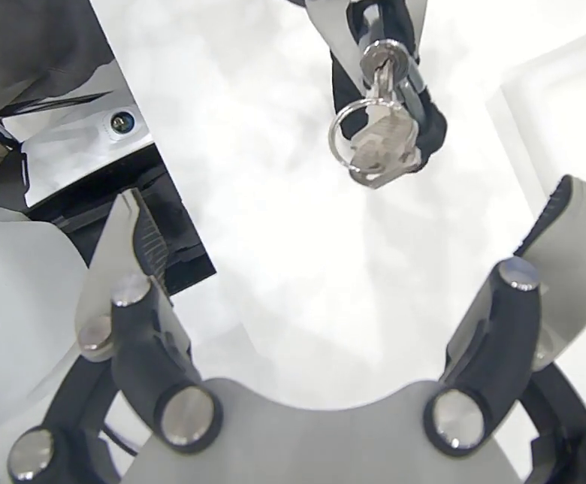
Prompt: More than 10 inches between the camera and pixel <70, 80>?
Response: yes

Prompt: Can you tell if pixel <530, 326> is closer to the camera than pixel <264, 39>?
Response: yes

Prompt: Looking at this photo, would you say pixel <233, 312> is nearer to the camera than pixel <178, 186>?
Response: no

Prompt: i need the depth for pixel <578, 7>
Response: Roughly 11.8 inches.

